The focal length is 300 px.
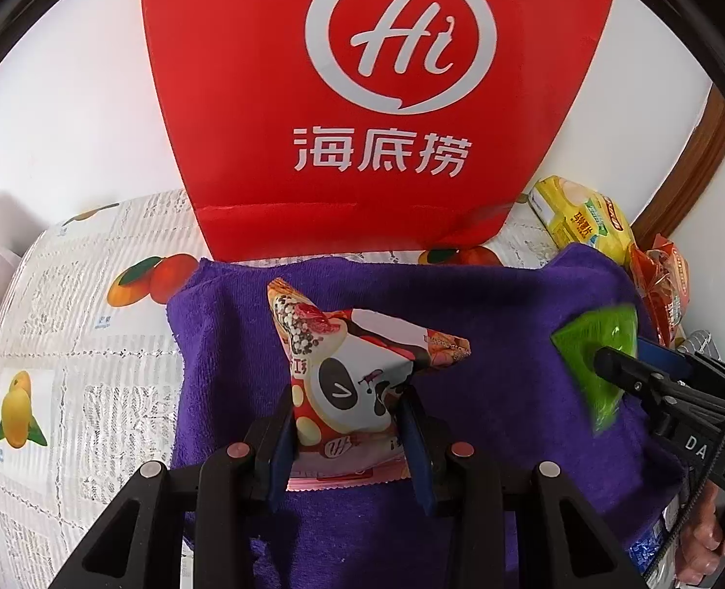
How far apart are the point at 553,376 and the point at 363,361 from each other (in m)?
0.162

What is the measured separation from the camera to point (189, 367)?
0.125 m

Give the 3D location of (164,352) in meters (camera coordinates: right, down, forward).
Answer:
(-0.122, 0.034, 0.153)

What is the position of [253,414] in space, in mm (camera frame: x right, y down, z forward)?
(-53, 59, 132)

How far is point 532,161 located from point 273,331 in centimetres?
19.1

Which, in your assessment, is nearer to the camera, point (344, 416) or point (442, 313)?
point (344, 416)

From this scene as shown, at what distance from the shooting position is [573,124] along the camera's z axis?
243 mm

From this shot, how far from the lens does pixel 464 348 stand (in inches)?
4.39

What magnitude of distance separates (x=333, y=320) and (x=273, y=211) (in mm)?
103

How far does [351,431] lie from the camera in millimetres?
89

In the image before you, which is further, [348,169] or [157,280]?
[157,280]

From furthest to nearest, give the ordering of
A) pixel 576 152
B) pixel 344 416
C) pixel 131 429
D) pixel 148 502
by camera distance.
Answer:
pixel 576 152
pixel 131 429
pixel 344 416
pixel 148 502

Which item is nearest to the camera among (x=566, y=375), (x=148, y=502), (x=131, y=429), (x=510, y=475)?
(x=148, y=502)

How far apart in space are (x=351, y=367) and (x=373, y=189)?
4.45 inches

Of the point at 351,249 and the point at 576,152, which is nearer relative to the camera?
the point at 351,249

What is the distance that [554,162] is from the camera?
0.292m

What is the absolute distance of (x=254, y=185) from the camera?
151 millimetres

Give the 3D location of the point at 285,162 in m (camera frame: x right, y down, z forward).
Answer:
(-0.039, -0.069, 0.142)

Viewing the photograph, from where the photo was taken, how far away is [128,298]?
171 millimetres

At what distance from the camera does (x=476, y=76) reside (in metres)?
0.109

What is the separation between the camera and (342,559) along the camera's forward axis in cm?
10.1

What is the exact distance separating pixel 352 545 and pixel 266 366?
0.337ft

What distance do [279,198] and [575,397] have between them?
0.239 meters
